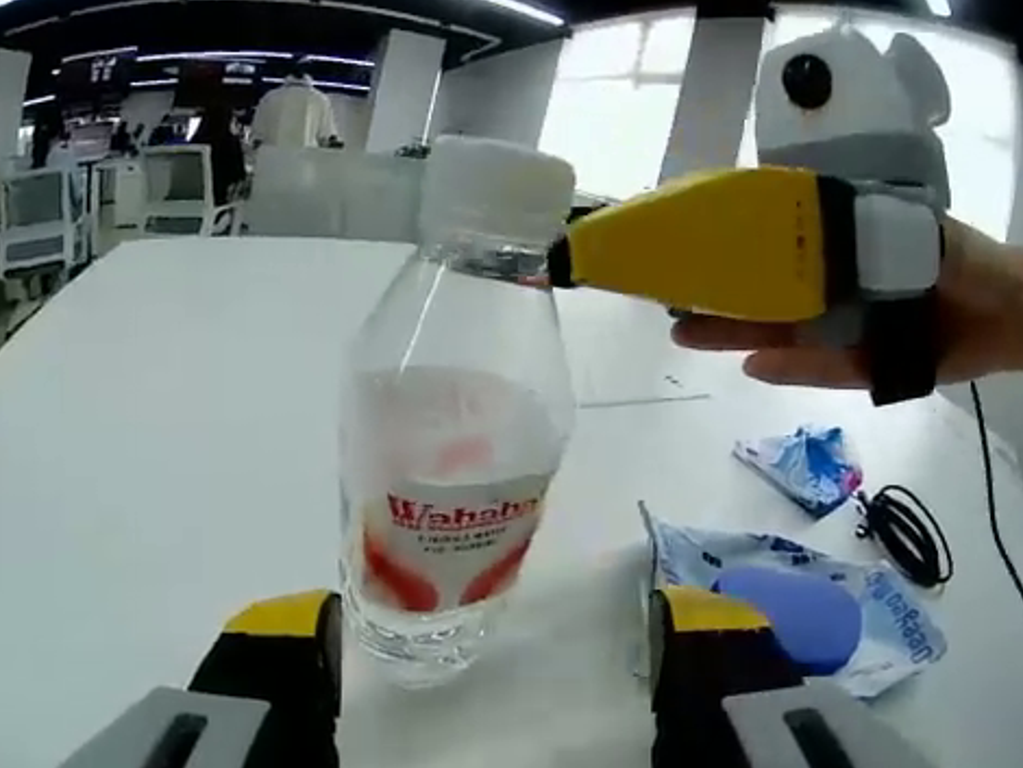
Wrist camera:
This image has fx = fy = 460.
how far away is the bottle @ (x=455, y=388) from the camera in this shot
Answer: 9.0 centimetres.
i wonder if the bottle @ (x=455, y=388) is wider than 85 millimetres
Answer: No.
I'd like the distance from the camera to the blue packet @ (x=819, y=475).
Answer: 34.4 centimetres.
